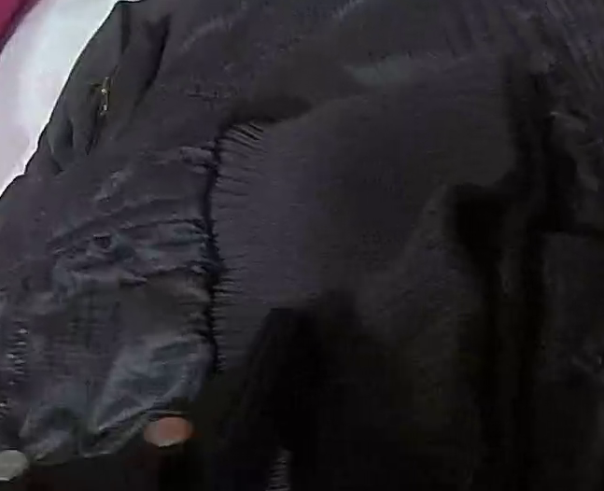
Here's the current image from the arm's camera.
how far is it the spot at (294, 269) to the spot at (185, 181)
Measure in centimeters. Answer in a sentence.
The distance from the spot at (294, 269) to the spot at (185, 181) is 4.8 cm.
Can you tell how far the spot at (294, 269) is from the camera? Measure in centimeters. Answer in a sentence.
Measured from the camera, the spot at (294, 269) is 12.7 cm away.
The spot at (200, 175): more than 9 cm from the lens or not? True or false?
True.
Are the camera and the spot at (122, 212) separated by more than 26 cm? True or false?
False.
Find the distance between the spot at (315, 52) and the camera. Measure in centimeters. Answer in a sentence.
From the viewpoint of this photo, the spot at (315, 52) is 16.9 cm away.
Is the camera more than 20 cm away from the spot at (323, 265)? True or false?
False.
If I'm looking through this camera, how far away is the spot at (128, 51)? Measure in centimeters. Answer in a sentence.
The depth of the spot at (128, 51) is 31.7 cm.
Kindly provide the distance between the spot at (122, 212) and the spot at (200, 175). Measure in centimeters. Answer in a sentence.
Between the spot at (122, 212) and the spot at (200, 175), the distance is 3.1 cm.
